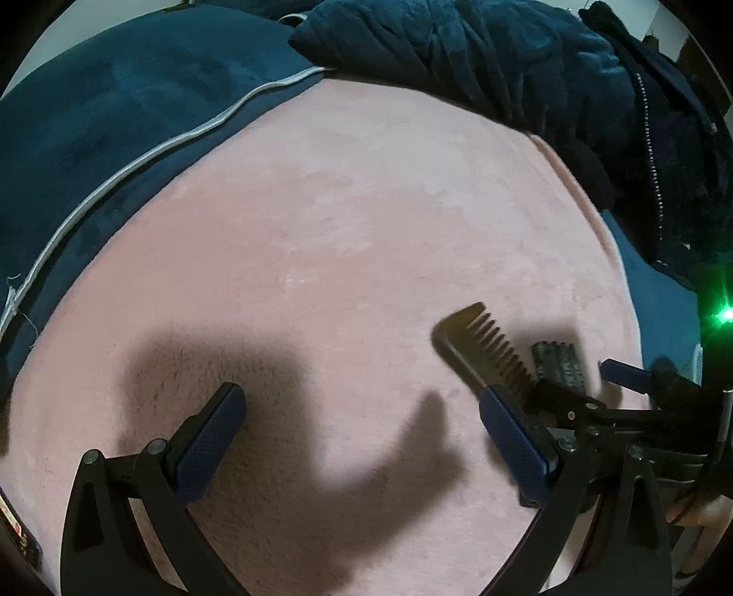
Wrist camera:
[INFO] the blanket near (x=320, y=230) camera depth: 15.0 centimeters.
[INFO] camera-to-pixel (x=469, y=217) distance: 18.6 centimeters.
[INFO] pixel (x=484, y=275) distance to camera: 16.4 centimeters.
[INFO] pixel (x=238, y=240) range from camera: 13.4 centimeters.
[INFO] which farther pixel (x=346, y=411) or pixel (x=234, y=143): Pixel (x=234, y=143).
